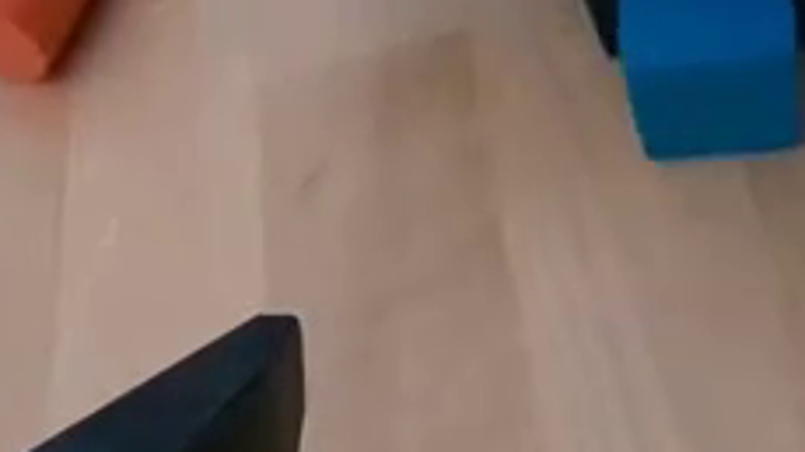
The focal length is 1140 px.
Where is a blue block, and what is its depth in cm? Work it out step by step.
Position in the image: (708, 15)
Edge pixels: (620, 53), (794, 35)
Span in the image = √((794 − 620)² + (53 − 35)²) = 175 px
Physical span ≈ 2.9 cm
Depth = focal length × physical span / span in the image = 1140 × 2.9 / 175 = 18.9 cm
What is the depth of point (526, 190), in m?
0.218
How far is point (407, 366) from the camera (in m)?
0.203
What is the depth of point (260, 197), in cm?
23.2
